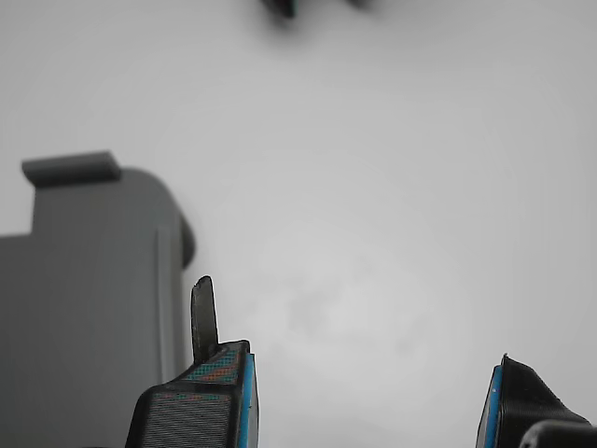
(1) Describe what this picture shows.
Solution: A close view of a white surface with a gray object at the left, dark blurry shapes at the top, and gripper fingers with blue edges at the bottom.
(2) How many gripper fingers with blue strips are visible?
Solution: Two
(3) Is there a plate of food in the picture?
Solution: No
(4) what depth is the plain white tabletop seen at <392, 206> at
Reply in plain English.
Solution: In camera coordinates, the plain white tabletop seen at <392, 206> has a depth of 37.4 cm.
